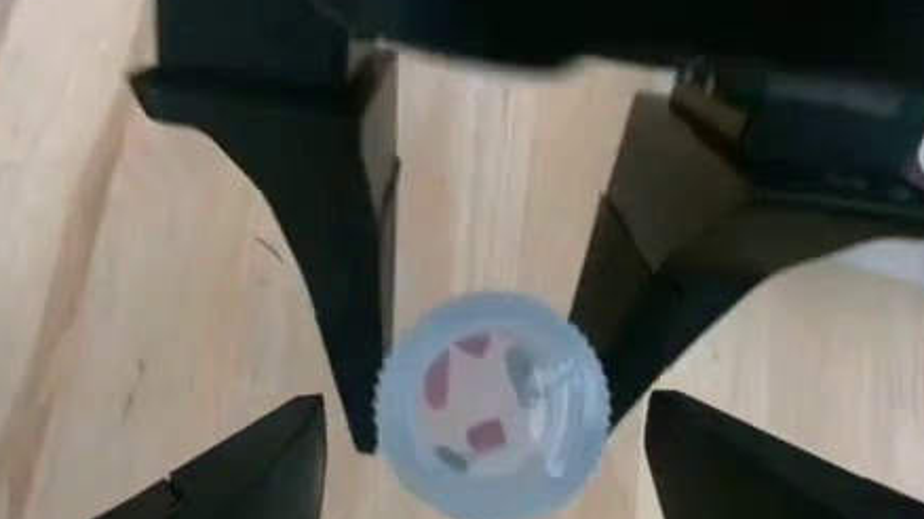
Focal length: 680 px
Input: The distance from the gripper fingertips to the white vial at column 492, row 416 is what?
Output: My estimate: 2.0 cm.
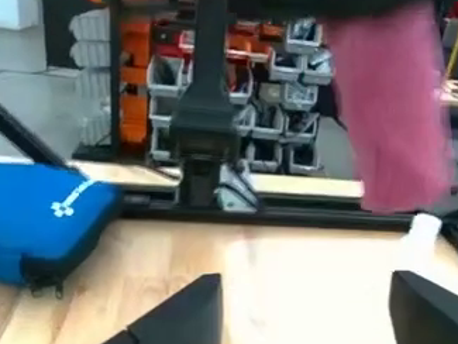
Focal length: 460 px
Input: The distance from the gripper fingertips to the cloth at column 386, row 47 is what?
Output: My estimate: 10.5 cm.
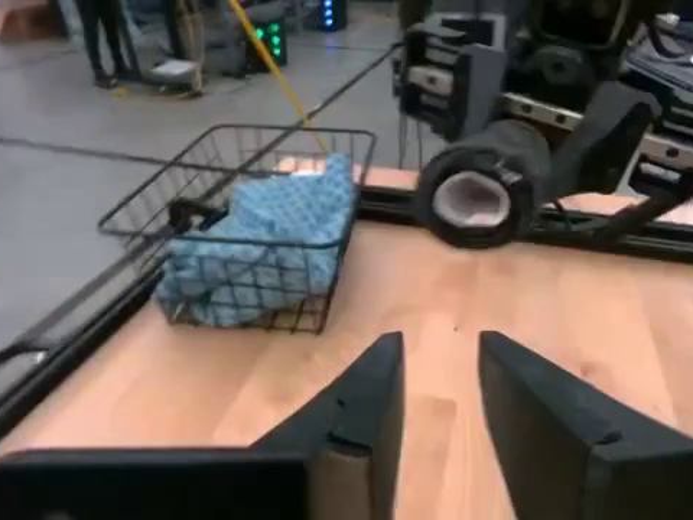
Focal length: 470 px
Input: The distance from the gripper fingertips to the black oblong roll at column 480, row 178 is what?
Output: My estimate: 7.1 cm.
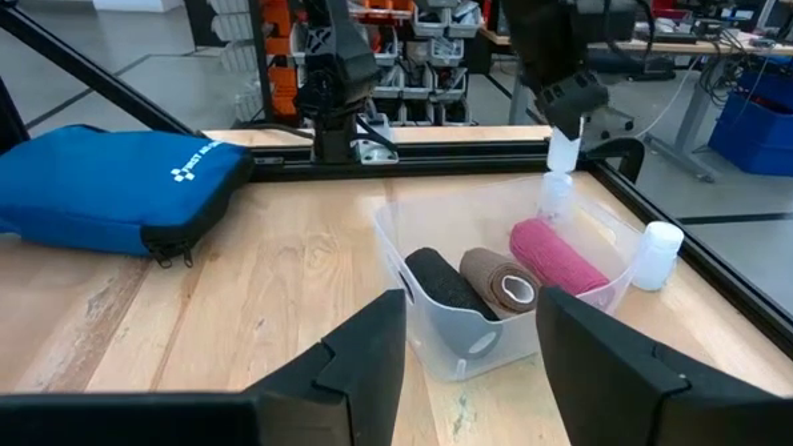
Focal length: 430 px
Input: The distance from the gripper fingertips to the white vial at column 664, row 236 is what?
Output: My estimate: 34.5 cm.
